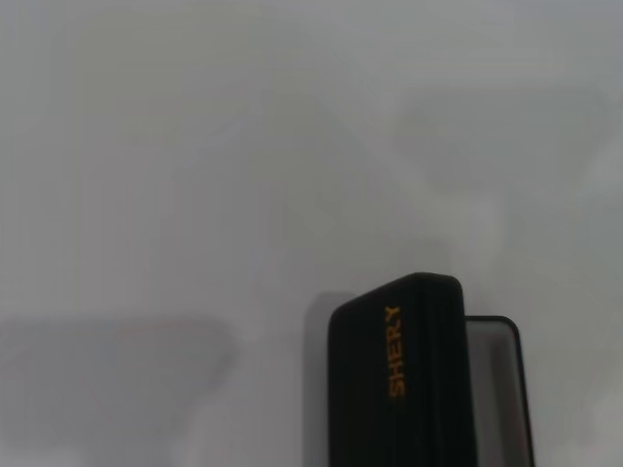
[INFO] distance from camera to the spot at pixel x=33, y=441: 253 mm
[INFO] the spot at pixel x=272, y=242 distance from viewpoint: 289 mm
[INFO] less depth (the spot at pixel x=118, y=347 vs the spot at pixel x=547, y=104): The spot at pixel x=118, y=347
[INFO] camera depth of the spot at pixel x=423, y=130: 310 mm
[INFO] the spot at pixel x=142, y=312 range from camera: 273 mm
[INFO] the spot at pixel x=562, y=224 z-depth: 296 mm
